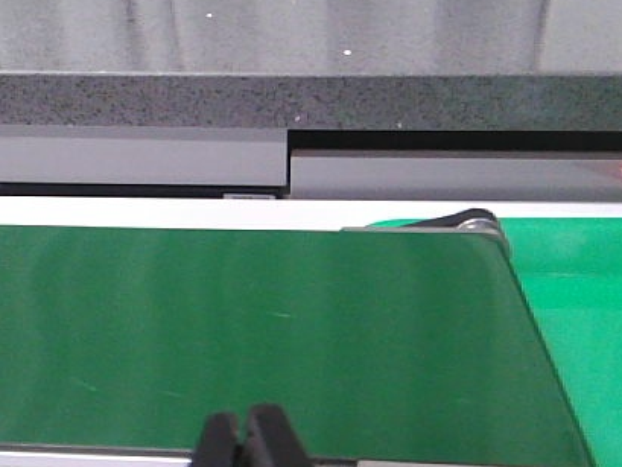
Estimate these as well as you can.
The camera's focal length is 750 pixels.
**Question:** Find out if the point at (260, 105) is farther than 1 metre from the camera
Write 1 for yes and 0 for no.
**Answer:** 0

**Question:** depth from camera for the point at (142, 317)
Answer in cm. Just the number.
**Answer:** 30.4

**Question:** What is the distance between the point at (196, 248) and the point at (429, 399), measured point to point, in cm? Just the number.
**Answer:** 13.8

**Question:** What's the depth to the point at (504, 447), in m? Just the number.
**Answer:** 0.248

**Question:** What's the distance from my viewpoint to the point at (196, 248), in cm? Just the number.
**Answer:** 35.2

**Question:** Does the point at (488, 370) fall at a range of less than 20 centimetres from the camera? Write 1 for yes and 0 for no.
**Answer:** 0

